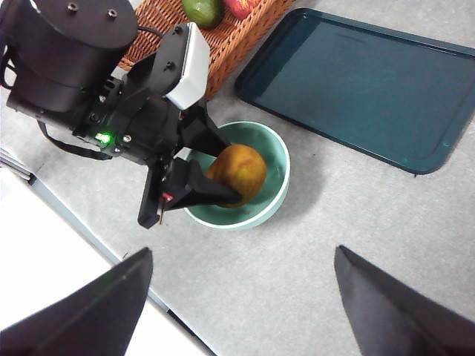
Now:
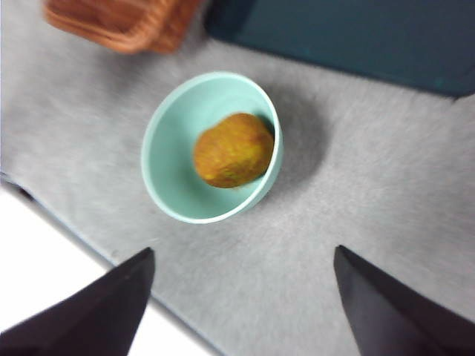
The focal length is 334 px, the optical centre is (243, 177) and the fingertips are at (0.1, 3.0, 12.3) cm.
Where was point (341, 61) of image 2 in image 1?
[336, 133]
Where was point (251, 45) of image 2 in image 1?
[268, 109]
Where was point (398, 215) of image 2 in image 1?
[365, 252]
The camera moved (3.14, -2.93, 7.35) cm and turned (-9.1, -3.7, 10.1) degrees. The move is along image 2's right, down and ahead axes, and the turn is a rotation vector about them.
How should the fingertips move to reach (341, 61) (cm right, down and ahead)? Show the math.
In image 1: (336, 133)
Lens distortion: small
With the camera's turn undone = (336, 133) rotated by (9.1, 3.7, -10.1) degrees = (349, 57)
Parallax in x = 349 − 341 = 8 px, too small to triangulate
Depth by eye ≈ 28.1 cm
Right of the camera = (x − centre x) × depth ÷ focal length = (341 − 243) × 28.1 ÷ 334 = 8.2 cm
Down from the camera = (y − centre y) × depth ÷ focal length = (61 − 177) × 28.1 ÷ 334 = -9.8 cm
Offset = (right, down, depth) − fingertips = (8.2, -9.8, 28.1) − (0.1, 3.0, 12.3) = (8.1, -12.8, 15.8) cm
Would the fingertips close on that exact spot? no
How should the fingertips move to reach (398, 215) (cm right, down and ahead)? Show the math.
In image 1: (365, 252)
Lens distortion: small
With the camera's turn undone = (365, 252) rotated by (9.1, 3.7, -10.1) degrees = (394, 175)
Parallax in y = 175 − 215 = -40 px
Pixels from centre = 175 − 177 = -2 px
Depth = (focal length × move down − pixels from centre × move ahead) ÷ parallax = (334 × (-2.93) − (-2) × 7.35) ÷ (-40) = (-978.62 − (-14.7)) ÷ (-40) = -963.92 ÷ (-40) = 24.1 cm
Right of the camera = (x − centre x) × depth ÷ focal length = (398 − 243) × 24.1 ÷ 334 = 11.2 cm
Down from the camera = (y − centre y) × depth ÷ focal length = (215 − 177) × 24.1 ÷ 334 = 2.7 cm
Offset = (right, down, depth) − fingertips = (11.2, 2.7, 24.1) − (0.1, 3.0, 12.3) = (11.1, -0.3, 11.8) cm
Would the fingertips close on that exact spot? no
